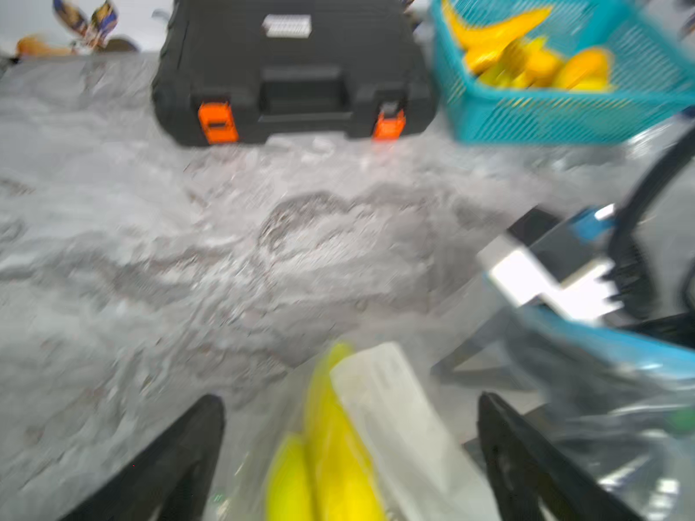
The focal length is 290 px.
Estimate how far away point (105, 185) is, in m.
0.368
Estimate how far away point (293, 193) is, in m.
0.381
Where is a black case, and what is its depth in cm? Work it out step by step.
Position in the image: (346, 74)
Endpoints: (157, 72), (428, 72)
Span in pixels = 428 − 157 = 271 px
True span ≈ 34.1 cm
Depth = focal length × true span ÷ span in pixels = 290 × 34.1 ÷ 271 = 36.5 cm
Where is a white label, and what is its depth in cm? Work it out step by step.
Position in the image: (283, 26)
Endpoints: (262, 26), (311, 26)
Span in pixels = 311 − 262 = 49 px
True span ≈ 6.9 cm
Depth = focal length × true span ÷ span in pixels = 290 × 6.9 ÷ 49 = 40.8 cm
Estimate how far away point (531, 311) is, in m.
0.174
